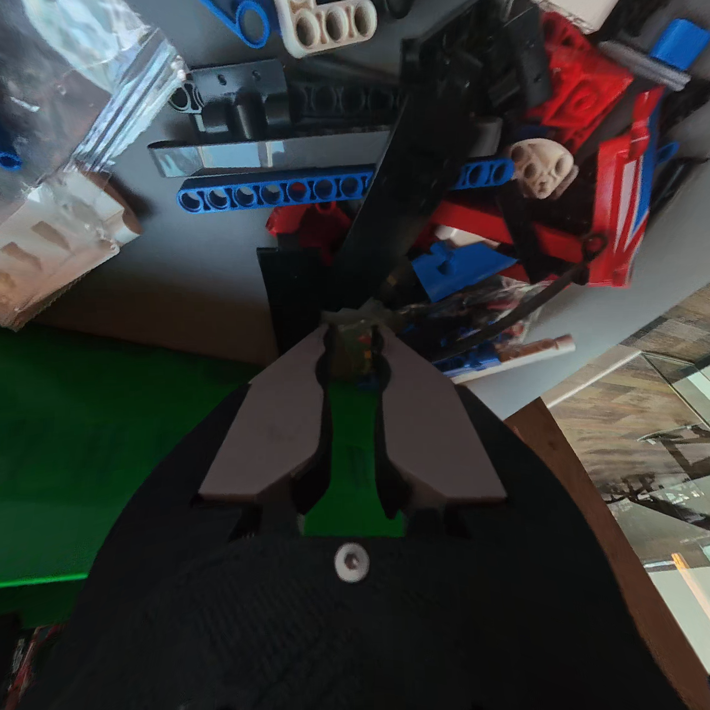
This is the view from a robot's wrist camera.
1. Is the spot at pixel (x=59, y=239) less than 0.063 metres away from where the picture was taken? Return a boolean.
False
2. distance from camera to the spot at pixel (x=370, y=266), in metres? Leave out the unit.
0.115
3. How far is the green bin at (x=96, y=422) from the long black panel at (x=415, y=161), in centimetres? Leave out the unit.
15.1
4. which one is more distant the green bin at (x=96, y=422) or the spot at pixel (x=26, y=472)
green bin at (x=96, y=422)
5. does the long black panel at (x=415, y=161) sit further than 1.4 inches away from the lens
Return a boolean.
True
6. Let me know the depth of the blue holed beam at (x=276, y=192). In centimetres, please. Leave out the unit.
9.3
